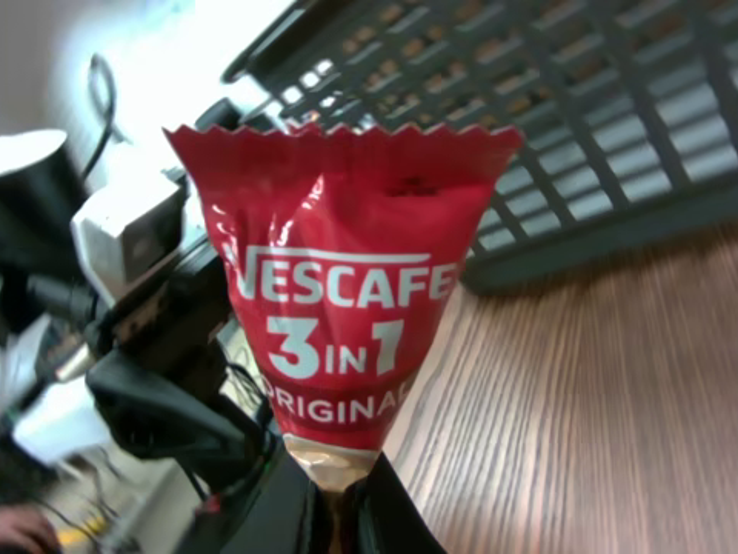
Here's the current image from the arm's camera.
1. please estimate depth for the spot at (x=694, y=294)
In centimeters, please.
31.9 cm
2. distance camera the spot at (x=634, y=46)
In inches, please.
11.2 in
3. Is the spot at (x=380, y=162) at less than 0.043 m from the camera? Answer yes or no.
no
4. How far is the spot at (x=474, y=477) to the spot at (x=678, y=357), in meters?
0.136 m
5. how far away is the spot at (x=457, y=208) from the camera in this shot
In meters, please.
0.064 m
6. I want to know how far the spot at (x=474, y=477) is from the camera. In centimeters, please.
31.0 cm
